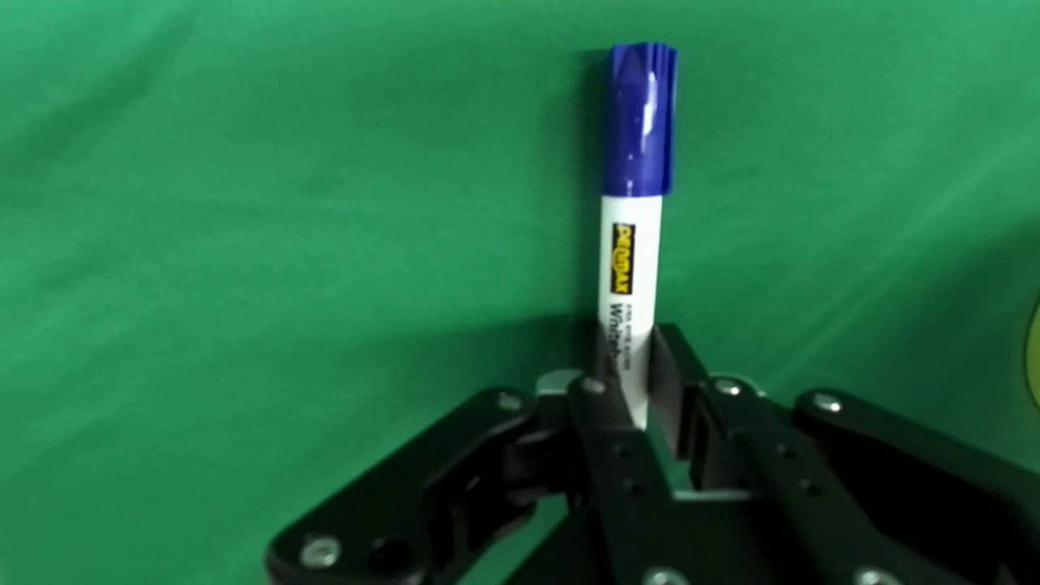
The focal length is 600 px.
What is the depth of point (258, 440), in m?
0.17
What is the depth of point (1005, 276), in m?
0.18
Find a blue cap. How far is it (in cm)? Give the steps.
Position in the image: (637, 177)
Endpoints: (637, 196), (643, 43)
Size in pixels = sqrt((643 - 637)^2 + (196 - 43)^2) = 153 px
Real size: about 3.6 cm
Distance from the camera = focal length * real size / size in pixels = 600 * 3.6 / 153 = 14.1 cm
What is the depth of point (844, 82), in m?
0.16
